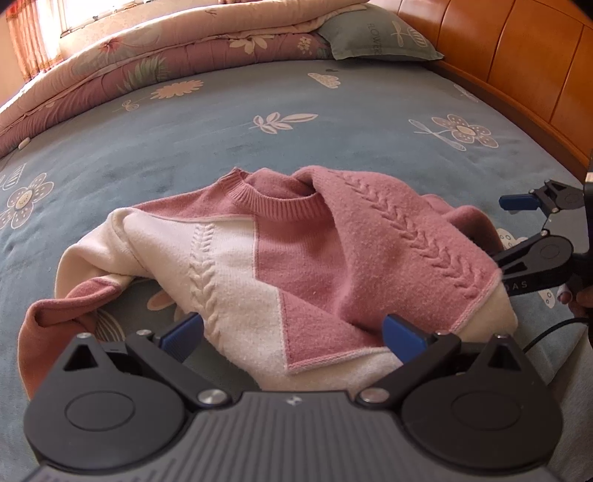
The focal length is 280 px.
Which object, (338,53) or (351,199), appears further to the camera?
(338,53)

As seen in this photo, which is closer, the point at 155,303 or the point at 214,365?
the point at 214,365

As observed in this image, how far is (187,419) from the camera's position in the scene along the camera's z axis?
0.170 ft

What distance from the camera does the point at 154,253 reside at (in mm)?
218

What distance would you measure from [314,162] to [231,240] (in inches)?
7.26

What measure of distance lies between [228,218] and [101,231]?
0.470ft

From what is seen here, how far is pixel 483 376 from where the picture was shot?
5.7cm

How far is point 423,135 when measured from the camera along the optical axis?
442 mm

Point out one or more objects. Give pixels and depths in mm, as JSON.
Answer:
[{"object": "grey-green pillow", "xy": [377, 33], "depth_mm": 655}, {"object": "folded floral quilt", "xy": [148, 55], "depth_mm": 606}, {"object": "blue flowered bedsheet", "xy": [259, 96], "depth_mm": 531}]

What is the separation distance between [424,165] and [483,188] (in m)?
0.10

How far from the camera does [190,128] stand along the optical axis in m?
0.44

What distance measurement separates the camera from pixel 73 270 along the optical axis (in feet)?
0.72

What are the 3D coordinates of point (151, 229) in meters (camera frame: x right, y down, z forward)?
(-0.133, -0.020, 0.233)

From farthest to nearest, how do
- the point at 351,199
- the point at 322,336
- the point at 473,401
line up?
the point at 351,199 → the point at 322,336 → the point at 473,401

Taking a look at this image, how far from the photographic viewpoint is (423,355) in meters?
0.08

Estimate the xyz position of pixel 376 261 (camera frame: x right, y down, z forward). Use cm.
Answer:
(5.4, 0.7, 17.3)

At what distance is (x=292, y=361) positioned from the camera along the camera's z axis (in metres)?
0.15

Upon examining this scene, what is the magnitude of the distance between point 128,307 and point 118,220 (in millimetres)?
89
